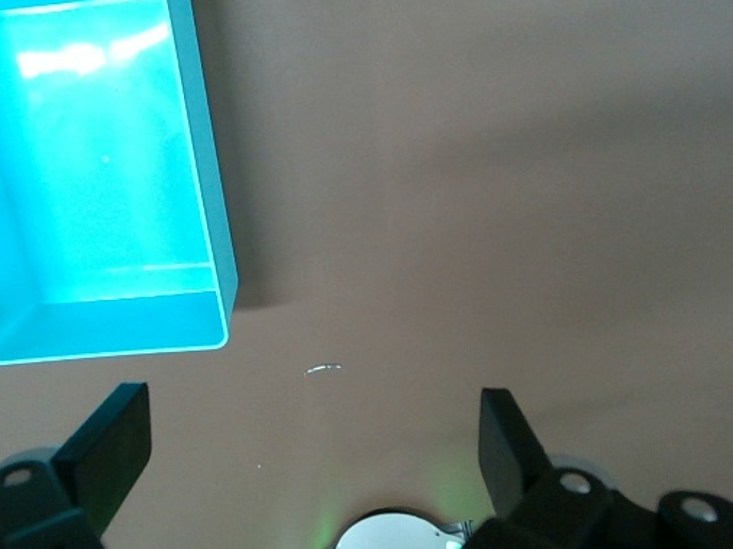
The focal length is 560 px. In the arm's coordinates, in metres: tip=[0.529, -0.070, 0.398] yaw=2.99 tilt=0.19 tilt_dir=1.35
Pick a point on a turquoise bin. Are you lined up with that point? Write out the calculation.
Turquoise bin: at (212, 196)
Where the gripper would land: (345, 159)
Offset right in the image ≈ -0.119 m
Offset up in the image ≈ -0.021 m
Image right, in the arm's axes = (cos(yaw), sin(yaw)) = (cos(2.99), sin(2.99)) = (-0.989, 0.151)
Image up, in the arm's axes = (-sin(yaw), cos(yaw)) = (-0.151, -0.989)
Move = offset right × image right + offset up × image up = -0.119 × (-0.989, 0.151) + (-0.021) × (-0.151, -0.989) = (0.121, 0.003) m
Target = tip + move = (0.529, -0.070) + (0.121, 0.003) = (0.650, -0.067) m
Distance to move = √(0.121² + 0.003²) = 0.121 m
Lined up (within 0.02 m)? 0.121 ≥ 0.02, so no
